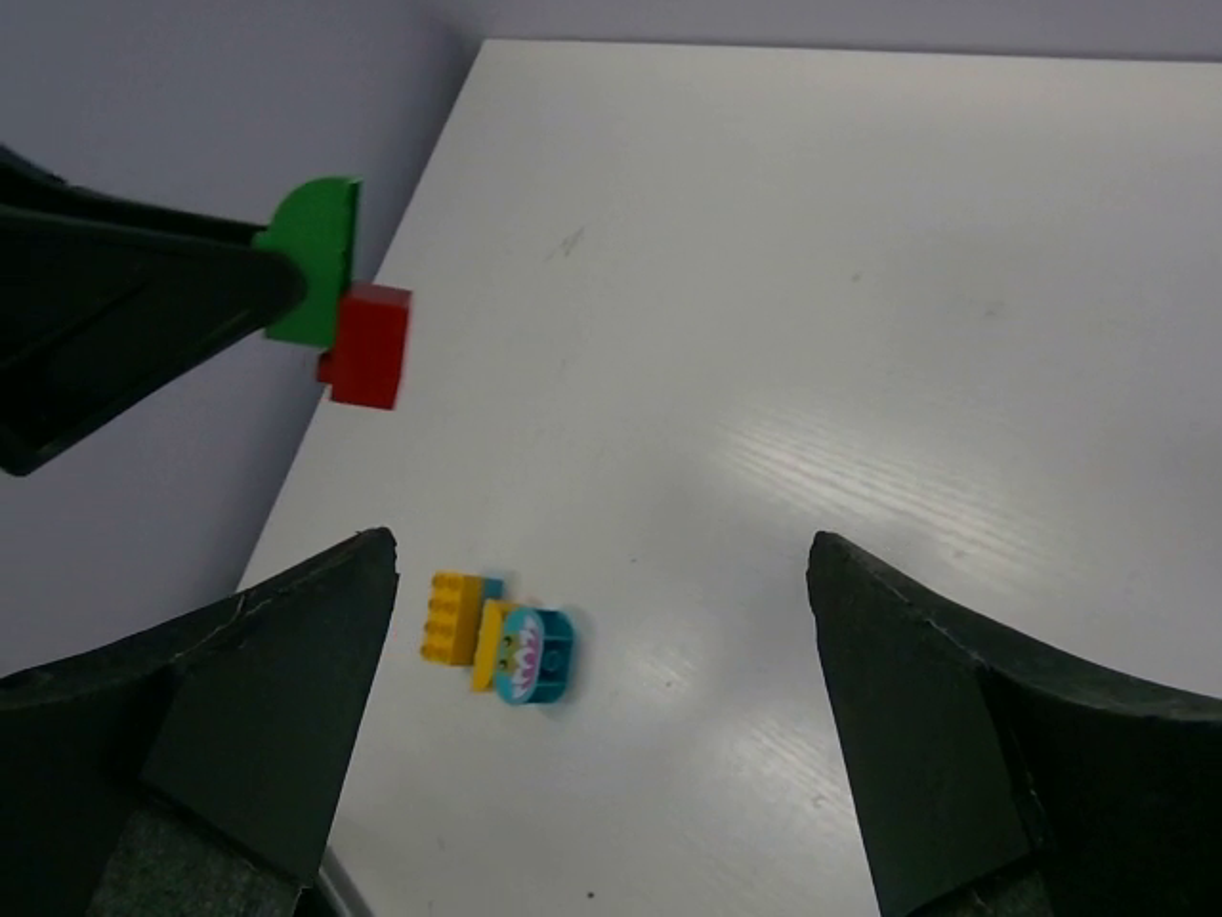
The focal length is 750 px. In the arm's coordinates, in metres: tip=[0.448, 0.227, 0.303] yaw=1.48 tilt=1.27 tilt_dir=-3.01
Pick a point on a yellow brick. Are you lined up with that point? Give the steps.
Yellow brick: pixel (499, 610)
Spot straight below the gripper: (953, 644)
Error right in the picture ≈ -0.281 m
Error up in the picture ≈ 0.032 m
Picture right, in the arm's axes = (cos(yaw), sin(yaw)) = (cos(1.48), sin(1.48)) = (0.091, 0.996)
Picture up, in the arm's axes = (-sin(yaw), cos(yaw)) = (-0.996, 0.091)
Move = error right * picture right + error up * picture up = -0.281 * (0.091, 0.996) + 0.032 * (-0.996, 0.091) = (-0.057, -0.277) m
Target = tip + move = (0.448, 0.227) + (-0.057, -0.277) = (0.391, -0.050) m
Distance to move = sqrt((-0.057)^2 + (-0.277)^2) = 0.283 m
Lined up (within 0.02 m)? 0.283 >= 0.02, so no
